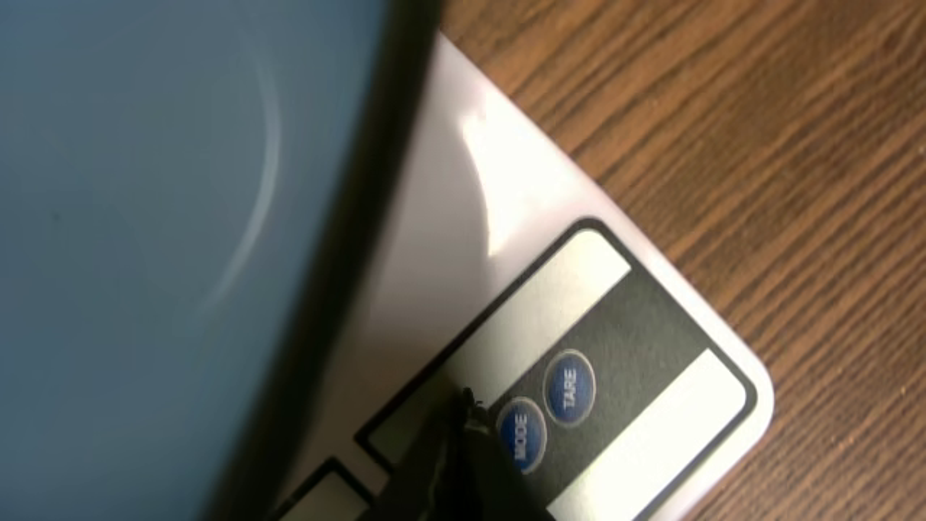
The estimate for the length of the TARE button located at 570,375 is 0.016 meters.
From where the picture was taken, the TARE button located at 570,375 is about 0.098 meters away.
The real-world width of the TARE button located at 570,375 is close to 0.011 meters.
Relative to the camera, the scale located at 528,306 sits at a depth of 0.098 meters.
